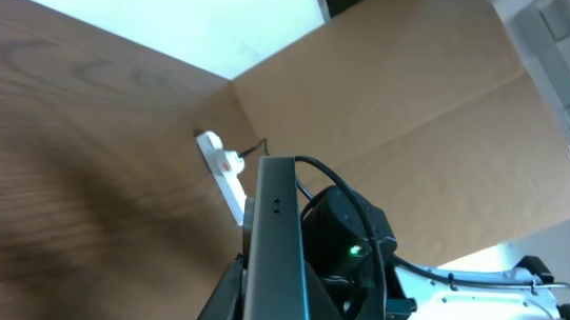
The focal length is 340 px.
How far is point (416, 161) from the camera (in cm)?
99.9
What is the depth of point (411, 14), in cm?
97.6
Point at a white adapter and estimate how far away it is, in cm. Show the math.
Position in the image: (225, 162)
Edges: (216, 181), (243, 168)
Apparent span = √((243 − 216)² + (181 − 168)²) = 30 px
Physical span ≈ 6.4 cm
Depth = focal length × physical span / apparent span = 340 × 6.4 / 30 = 72.5 cm
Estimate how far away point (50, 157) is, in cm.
37.4
